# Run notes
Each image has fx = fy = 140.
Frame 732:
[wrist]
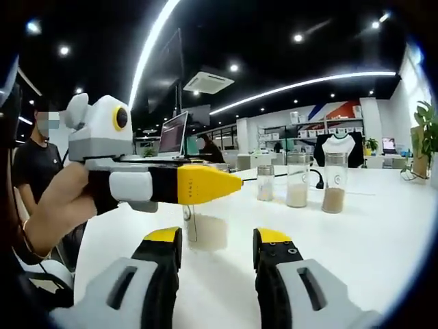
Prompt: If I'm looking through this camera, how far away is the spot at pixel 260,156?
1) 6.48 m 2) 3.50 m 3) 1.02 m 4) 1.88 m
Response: 2) 3.50 m

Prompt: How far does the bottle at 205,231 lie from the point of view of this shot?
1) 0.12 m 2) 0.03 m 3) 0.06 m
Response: 1) 0.12 m

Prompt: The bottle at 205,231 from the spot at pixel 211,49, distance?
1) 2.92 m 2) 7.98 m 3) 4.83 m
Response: 1) 2.92 m

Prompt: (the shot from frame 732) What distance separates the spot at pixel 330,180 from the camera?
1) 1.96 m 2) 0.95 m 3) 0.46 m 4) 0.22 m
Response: 4) 0.22 m

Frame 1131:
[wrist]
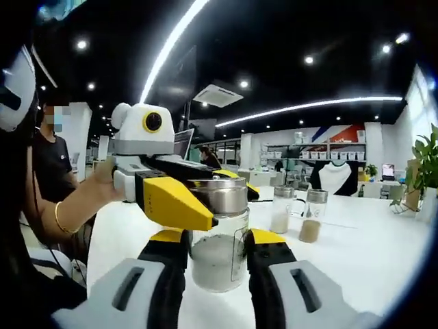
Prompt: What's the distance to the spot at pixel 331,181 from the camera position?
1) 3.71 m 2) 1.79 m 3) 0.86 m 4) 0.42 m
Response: 3) 0.86 m

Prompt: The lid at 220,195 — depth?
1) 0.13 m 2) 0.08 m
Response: 2) 0.08 m

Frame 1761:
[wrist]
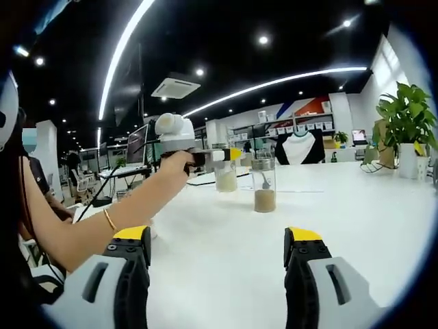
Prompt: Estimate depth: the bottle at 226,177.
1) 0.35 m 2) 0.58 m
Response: 1) 0.35 m

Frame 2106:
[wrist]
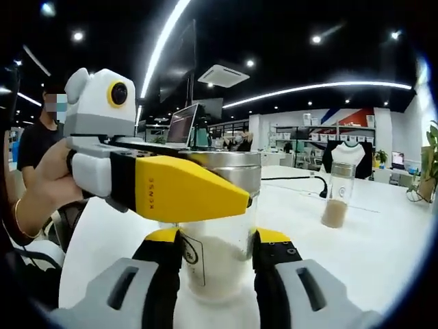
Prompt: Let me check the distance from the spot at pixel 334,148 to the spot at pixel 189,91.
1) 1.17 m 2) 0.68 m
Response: 1) 1.17 m

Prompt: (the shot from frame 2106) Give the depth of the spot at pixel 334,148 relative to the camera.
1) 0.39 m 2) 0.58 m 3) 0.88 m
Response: 3) 0.88 m

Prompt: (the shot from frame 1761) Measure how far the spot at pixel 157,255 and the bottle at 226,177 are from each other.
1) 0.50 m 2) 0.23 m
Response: 2) 0.23 m

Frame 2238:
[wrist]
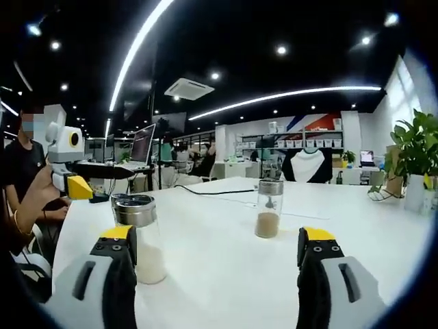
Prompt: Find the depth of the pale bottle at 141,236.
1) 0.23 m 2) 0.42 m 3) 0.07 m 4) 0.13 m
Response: 4) 0.13 m

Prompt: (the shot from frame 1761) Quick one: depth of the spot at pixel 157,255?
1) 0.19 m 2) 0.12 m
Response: 1) 0.19 m

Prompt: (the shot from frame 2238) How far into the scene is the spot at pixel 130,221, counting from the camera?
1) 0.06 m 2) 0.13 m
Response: 2) 0.13 m

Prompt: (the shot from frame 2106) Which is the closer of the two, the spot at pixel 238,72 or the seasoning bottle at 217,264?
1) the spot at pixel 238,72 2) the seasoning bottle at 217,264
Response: 2) the seasoning bottle at 217,264

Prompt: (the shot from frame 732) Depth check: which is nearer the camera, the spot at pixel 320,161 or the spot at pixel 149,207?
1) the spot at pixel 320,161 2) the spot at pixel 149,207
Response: 2) the spot at pixel 149,207

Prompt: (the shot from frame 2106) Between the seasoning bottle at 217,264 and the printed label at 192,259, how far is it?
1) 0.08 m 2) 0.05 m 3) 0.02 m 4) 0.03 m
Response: 3) 0.02 m

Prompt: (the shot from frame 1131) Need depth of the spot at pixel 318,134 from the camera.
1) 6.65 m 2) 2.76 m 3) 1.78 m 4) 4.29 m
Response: 4) 4.29 m

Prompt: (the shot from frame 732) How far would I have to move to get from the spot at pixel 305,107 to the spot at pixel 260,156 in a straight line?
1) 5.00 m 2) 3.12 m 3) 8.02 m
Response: 2) 3.12 m

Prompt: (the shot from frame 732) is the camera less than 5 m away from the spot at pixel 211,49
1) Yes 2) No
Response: 1) Yes

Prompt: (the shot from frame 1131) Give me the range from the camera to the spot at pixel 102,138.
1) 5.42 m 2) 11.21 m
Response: 1) 5.42 m

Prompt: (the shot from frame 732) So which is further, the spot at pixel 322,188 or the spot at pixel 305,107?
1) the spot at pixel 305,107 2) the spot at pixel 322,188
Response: 1) the spot at pixel 305,107

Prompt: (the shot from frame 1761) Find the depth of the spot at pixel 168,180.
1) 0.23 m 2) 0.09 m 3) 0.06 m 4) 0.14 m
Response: 1) 0.23 m

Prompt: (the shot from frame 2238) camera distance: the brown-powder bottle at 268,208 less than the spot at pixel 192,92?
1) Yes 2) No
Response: 1) Yes

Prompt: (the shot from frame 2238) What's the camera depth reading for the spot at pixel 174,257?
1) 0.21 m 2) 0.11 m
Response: 1) 0.21 m

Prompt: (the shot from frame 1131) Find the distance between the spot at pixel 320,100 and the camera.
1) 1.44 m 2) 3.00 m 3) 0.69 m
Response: 2) 3.00 m

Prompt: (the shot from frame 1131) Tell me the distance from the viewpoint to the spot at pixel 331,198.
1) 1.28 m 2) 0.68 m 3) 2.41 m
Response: 2) 0.68 m

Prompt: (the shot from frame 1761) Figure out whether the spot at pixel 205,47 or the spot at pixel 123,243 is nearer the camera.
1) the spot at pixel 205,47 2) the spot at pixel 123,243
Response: 2) the spot at pixel 123,243

